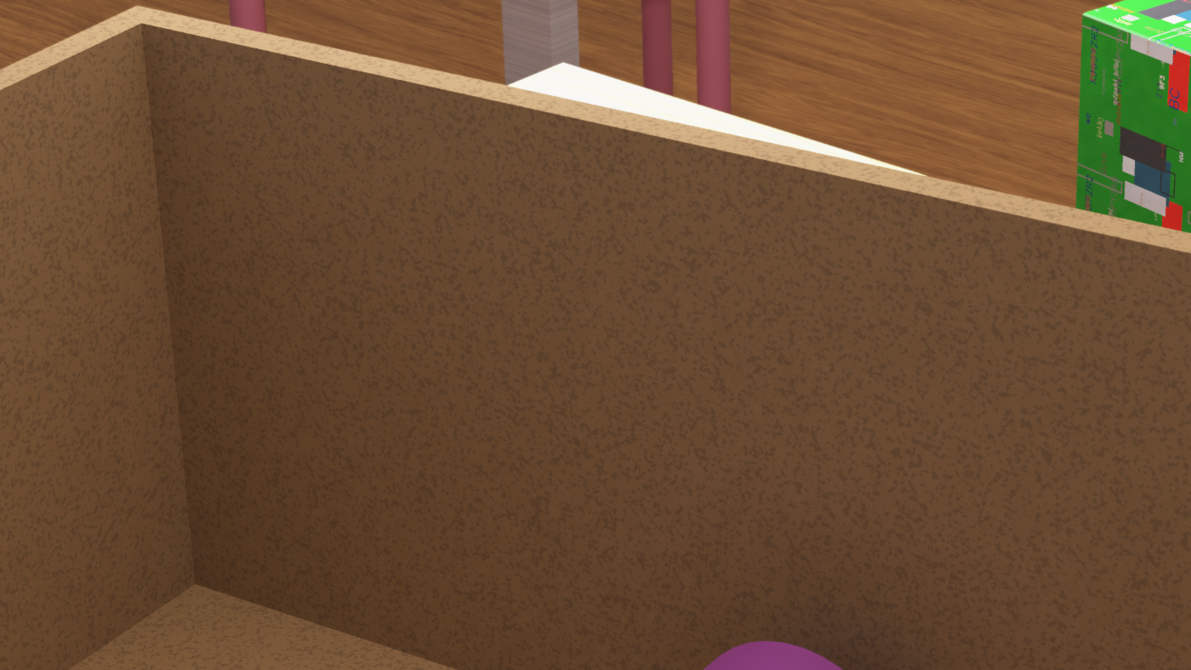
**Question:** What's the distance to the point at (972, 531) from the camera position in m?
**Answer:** 1.008

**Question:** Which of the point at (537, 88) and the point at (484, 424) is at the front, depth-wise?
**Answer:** point at (484, 424)

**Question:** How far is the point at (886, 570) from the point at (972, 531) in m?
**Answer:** 0.037

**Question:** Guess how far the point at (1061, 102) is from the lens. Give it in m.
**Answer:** 3.415

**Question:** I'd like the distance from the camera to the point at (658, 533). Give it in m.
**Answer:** 1.079

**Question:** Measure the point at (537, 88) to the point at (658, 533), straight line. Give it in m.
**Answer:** 0.606

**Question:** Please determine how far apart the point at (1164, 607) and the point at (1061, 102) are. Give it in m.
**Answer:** 2.475

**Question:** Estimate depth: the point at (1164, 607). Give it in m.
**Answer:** 0.980

